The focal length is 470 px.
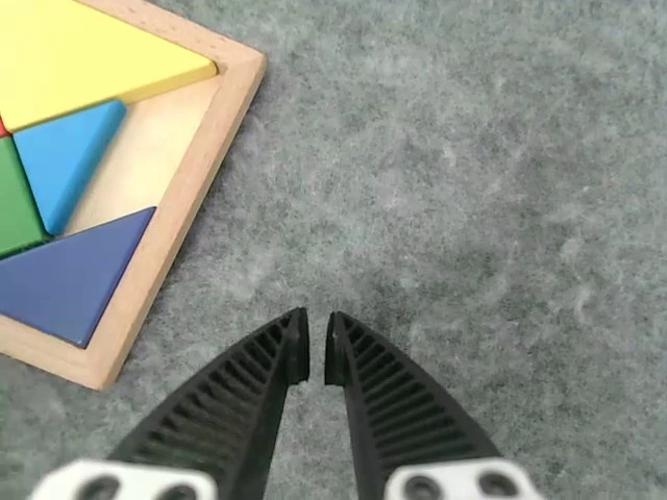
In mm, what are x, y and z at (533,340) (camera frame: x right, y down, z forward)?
(71, 33, 165)

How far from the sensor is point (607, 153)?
177mm

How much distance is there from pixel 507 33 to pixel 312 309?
0.128 metres

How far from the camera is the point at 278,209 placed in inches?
6.51

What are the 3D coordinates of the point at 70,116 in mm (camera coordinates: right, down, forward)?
(-84, -42, 154)

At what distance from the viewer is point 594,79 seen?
0.182 m

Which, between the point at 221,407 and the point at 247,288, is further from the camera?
the point at 247,288

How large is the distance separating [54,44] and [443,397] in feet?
0.531

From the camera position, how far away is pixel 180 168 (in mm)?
160

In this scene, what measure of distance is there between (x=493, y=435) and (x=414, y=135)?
107mm

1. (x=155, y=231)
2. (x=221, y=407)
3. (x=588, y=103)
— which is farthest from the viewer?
(x=588, y=103)

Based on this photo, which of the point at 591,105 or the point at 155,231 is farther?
the point at 591,105

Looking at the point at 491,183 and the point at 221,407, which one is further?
the point at 491,183

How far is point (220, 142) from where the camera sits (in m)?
0.161

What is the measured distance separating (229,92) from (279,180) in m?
0.035

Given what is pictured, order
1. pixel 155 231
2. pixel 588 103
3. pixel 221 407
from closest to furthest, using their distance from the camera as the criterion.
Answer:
pixel 221 407 < pixel 155 231 < pixel 588 103

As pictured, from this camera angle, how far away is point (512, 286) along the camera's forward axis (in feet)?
0.549

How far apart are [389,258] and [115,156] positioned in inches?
3.92

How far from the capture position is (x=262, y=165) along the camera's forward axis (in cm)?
16.7

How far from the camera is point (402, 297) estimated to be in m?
0.164

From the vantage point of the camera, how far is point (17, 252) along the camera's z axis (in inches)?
5.86

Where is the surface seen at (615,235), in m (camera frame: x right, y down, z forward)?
(0.104, -0.003, 0.173)

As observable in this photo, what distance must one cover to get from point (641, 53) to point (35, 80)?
0.221 meters
